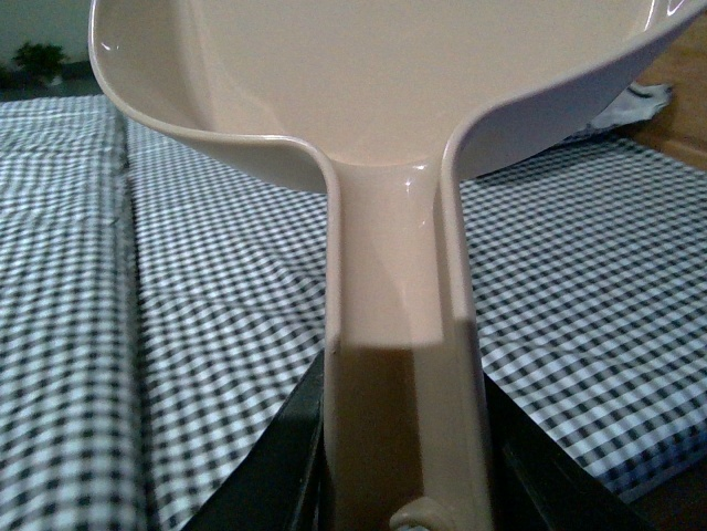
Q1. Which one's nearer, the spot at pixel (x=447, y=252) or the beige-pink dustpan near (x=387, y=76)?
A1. the spot at pixel (x=447, y=252)

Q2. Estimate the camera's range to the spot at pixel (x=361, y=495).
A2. 7.2 centimetres

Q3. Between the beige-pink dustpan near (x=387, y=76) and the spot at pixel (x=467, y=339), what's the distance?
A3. 14.1 centimetres

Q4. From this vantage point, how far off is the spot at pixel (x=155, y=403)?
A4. 46.3 centimetres

